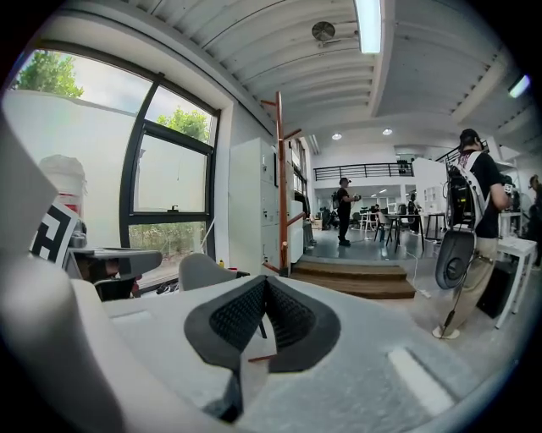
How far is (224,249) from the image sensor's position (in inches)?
54.32

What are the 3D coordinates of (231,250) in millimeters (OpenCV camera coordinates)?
(-412, 386, 1326)

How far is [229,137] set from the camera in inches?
53.09

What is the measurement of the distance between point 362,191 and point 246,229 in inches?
240.13

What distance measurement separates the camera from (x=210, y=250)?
1.47 meters

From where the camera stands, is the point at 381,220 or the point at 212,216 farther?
the point at 381,220

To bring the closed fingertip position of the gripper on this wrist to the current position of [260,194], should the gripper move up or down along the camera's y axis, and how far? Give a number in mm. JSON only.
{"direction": "up", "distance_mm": 238}

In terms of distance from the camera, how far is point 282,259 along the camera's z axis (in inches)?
20.48

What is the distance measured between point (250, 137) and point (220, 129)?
0.44 metres

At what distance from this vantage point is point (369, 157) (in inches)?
187.07

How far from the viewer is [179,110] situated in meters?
1.00

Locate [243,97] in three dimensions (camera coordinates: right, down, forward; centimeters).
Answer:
(-35.5, -158.8, 135.3)

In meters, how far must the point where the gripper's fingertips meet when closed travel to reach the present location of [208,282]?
0.99

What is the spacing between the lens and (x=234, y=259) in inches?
51.63

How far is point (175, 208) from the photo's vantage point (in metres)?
1.11

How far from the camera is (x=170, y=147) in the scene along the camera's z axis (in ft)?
3.27

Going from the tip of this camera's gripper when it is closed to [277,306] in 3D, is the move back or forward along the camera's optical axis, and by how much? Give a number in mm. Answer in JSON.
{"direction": "back", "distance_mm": 19}

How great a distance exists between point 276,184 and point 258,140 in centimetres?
51.5

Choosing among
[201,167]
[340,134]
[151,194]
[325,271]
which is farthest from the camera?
[340,134]

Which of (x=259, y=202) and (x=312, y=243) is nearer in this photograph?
(x=259, y=202)

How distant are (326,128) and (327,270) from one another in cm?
238.7

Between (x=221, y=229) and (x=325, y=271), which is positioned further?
(x=325, y=271)

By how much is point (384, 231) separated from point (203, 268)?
13.492 ft

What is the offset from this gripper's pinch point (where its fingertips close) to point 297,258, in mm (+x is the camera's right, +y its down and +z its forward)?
(468, 665, 1929)

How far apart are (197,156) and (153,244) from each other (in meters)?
1.06

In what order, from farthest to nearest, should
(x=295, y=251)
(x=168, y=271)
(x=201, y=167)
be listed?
(x=295, y=251) > (x=201, y=167) > (x=168, y=271)

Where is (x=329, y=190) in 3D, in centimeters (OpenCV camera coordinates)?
(283.8, -117.3, 577.4)
